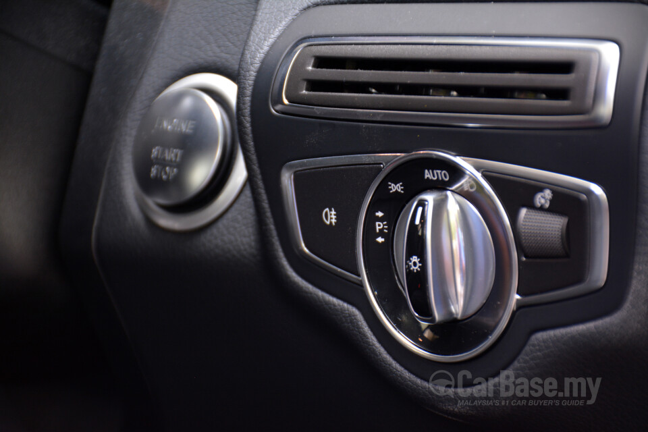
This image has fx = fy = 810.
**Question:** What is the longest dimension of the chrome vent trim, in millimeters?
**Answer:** 101

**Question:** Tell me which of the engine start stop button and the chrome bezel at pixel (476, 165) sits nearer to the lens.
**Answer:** chrome bezel

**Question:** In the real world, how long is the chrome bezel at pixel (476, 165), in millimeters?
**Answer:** 92

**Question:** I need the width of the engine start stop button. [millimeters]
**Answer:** 36

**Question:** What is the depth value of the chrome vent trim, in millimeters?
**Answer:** 242

